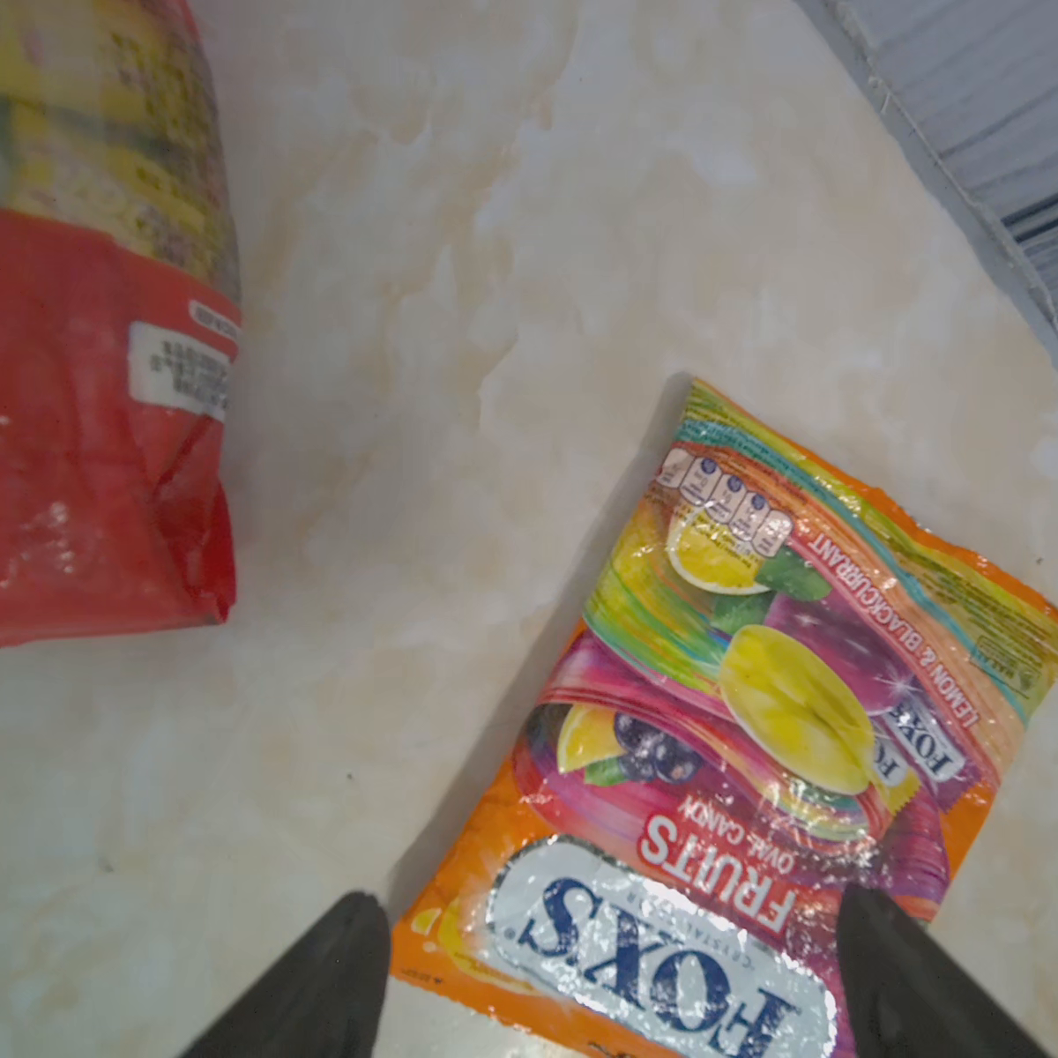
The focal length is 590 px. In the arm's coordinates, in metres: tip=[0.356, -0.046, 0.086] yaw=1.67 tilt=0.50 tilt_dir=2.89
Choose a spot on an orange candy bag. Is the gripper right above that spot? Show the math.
Orange candy bag: pixel (795, 692)
Spot straight below the gripper: (577, 776)
Offset right in the picture ≈ 0.060 m
Offset up in the picture ≈ 0.018 m
Picture right, in the arm's axes = (cos(yaw), sin(yaw)) = (cos(1.67), sin(1.67)) = (-0.099, 0.995)
Picture up, in the arm's axes = (-sin(yaw), cos(yaw)) = (-0.995, -0.099)
Move = offset right × picture right + offset up × picture up = 0.060 × (-0.099, 0.995) + 0.018 × (-0.995, -0.099) = (-0.024, 0.058) m
Target = tip + move = (0.356, -0.046) + (-0.024, 0.058) = (0.332, 0.012) m
Length of the move = √((-0.024)² + 0.058²) = 0.063 m
Lined up (within 0.02 m)? 0.063 ≥ 0.02, so no
